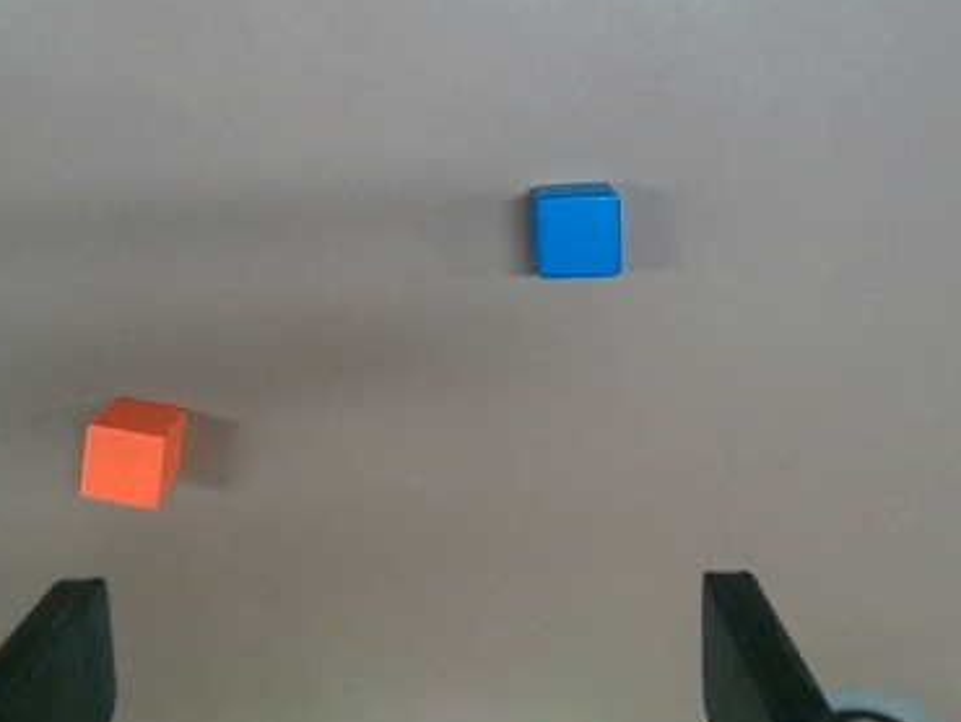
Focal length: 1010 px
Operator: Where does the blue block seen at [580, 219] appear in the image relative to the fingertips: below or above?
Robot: The blue block seen at [580, 219] appears above the fingertips in the image.
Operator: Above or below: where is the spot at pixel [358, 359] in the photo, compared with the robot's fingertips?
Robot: The spot at pixel [358, 359] appears above the robot's fingertips in the photo.
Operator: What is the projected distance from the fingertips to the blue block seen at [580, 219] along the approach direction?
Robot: Roughly 43.1 centimeters ahead of the tips.
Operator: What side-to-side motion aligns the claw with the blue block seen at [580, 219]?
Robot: 7.7 centimeters right.
